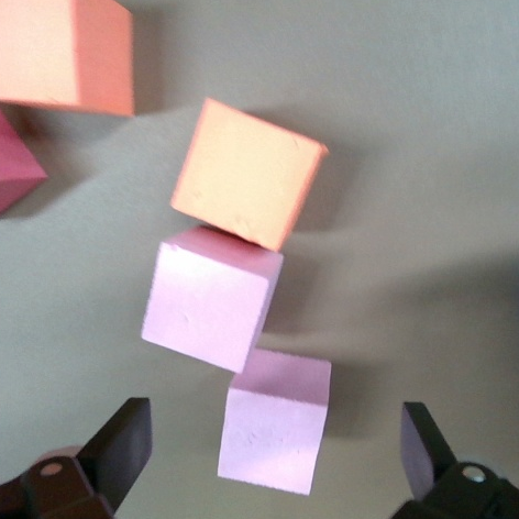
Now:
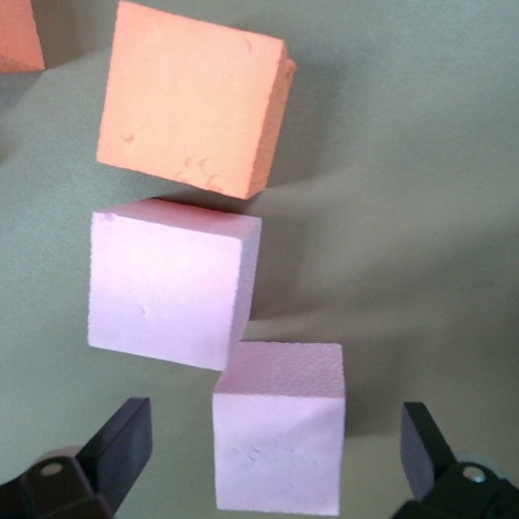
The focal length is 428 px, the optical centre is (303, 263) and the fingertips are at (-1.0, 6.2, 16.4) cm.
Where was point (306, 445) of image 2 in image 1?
[293, 438]
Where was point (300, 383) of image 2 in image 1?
[295, 389]
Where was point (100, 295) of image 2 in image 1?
[157, 303]
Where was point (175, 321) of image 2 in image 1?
[210, 331]
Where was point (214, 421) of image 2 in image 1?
[226, 409]
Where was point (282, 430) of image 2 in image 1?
[276, 423]
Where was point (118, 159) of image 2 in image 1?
[188, 209]
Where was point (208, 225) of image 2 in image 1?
[244, 262]
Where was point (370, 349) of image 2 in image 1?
[353, 369]
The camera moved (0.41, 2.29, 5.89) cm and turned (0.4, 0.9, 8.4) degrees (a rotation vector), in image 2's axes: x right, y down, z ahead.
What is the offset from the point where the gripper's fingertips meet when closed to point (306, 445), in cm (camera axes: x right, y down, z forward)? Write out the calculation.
Match in image 1: (293, 438)
Lens distortion: small
Corrected for the turn = (293, 438) rotated by (-0.4, -0.9, -8.4) degrees = (312, 442)
Parallax in x = 312 - 306 = 6 px, too small to triangulate
Estimated depth: about 19.2 cm
Right of the camera = (x - centre x) * depth / focal length = (306 - 303) * 19.2 / 428 = 0.1 cm
Down from the camera = (y - centre y) * depth / focal length = (445 - 263) * 19.2 / 428 = 8.2 cm
From the fingertips = (right, down, depth) - fingertips = (0.1, 8.2, 19.2) - (-1.0, 6.2, 16.4) = (1.1, 2.0, 2.8) cm
Between the fingers? no
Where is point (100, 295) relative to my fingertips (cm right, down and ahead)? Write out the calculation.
Match in image 1: (157, 303)
Lens distortion: small
Corrected for the turn = (157, 303) rotated by (-0.4, -0.9, -8.4) degrees = (157, 328)
Parallax in x = 157 - 100 = 57 px
Pixels from centre = 157 - 303 = -146 px
Depth = (focal length * move right - pixels from centre * move ahead) / parallax = (428 * 0.41 - (-146) * 5.89) / 57 = (175.48 - (-859.94)) / 57 = 1035.42 / 57 = 18.2 cm
Right of the camera = (x - centre x) * depth / focal length = (100 - 303) * 18.2 / 428 = -8.6 cm
Down from the camera = (y - centre y) * depth / focal length = (295 - 263) * 18.2 / 428 = 1.4 cm
From the fingertips = (right, down, depth) - fingertips = (-8.6, 1.4, 18.2) - (-1.0, 6.2, 16.4) = (-7.6, -4.8, 1.8) cm
Between the fingers? no
